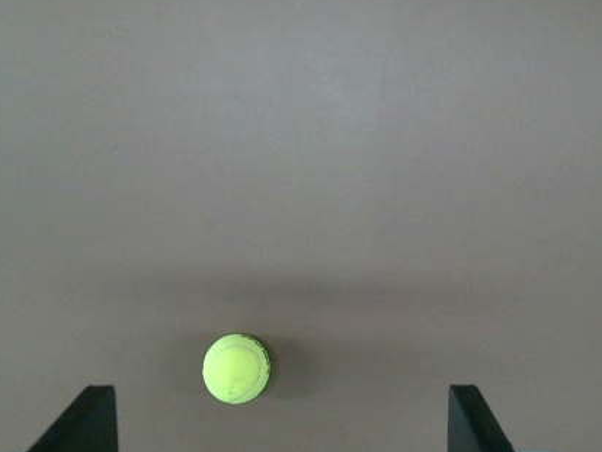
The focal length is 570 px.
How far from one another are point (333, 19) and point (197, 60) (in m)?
0.148

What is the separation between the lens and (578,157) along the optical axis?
1.878 ft

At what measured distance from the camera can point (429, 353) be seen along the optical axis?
1.971 ft

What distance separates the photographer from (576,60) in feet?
1.842

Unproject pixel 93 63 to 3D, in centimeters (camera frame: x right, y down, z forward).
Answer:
(-21.6, -17.0, 58.3)

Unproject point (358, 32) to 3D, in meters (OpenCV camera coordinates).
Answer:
(0.059, -0.200, 0.568)

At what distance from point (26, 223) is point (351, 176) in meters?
0.346

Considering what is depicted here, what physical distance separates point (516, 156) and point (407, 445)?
0.327 m

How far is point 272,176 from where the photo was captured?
23.15 inches

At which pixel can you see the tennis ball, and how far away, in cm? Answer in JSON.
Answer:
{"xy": [239, 369], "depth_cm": 56.2}

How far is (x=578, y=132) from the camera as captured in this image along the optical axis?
0.569 m

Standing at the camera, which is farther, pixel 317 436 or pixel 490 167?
pixel 317 436

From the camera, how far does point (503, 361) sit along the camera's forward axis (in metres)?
0.598

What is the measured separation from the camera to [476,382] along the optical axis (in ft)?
1.972

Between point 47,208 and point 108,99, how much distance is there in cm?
13.2

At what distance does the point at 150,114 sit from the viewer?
0.586 m
